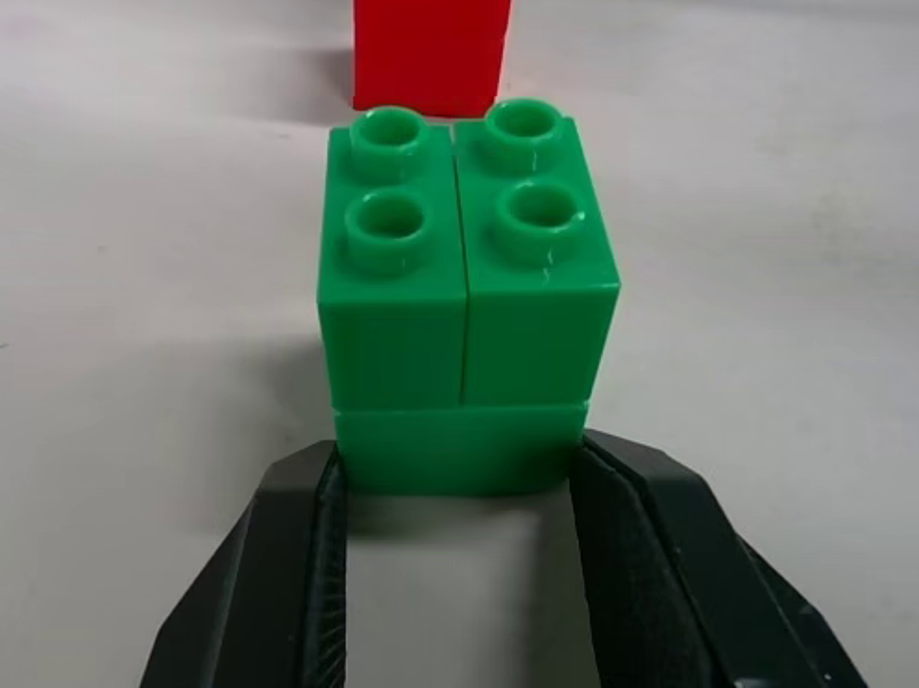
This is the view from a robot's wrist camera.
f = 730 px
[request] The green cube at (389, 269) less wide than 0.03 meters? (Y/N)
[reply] Y.
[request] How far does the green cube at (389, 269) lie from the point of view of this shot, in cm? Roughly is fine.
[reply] 8
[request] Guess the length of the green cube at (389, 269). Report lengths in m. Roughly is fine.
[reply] 0.04
